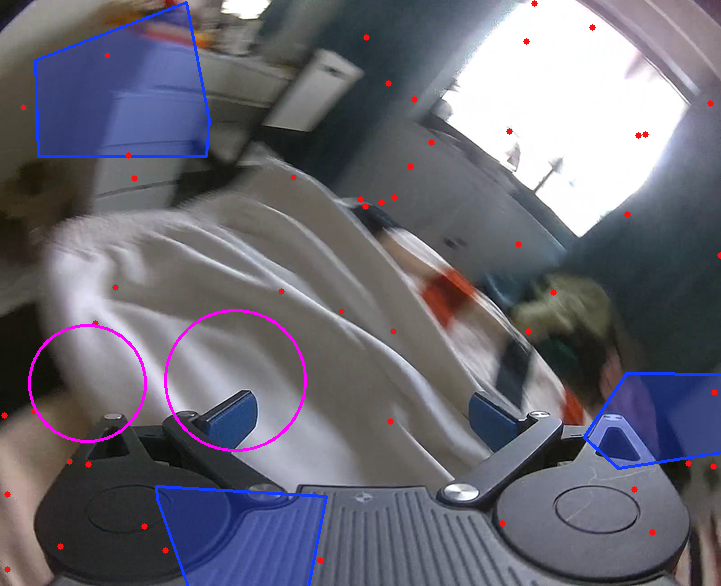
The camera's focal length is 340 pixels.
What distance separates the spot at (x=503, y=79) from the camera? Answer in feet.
4.8 feet.
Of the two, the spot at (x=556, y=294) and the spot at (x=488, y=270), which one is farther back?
The spot at (x=488, y=270).
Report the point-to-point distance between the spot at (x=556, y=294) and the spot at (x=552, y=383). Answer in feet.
2.8 feet.
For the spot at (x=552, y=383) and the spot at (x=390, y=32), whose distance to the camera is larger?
The spot at (x=390, y=32).
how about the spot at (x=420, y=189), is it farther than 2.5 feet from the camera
Yes.
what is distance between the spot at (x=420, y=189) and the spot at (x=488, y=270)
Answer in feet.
1.9 feet.
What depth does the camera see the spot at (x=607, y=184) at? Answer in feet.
4.7 feet.
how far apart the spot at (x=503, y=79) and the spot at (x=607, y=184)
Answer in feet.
2.8 feet.
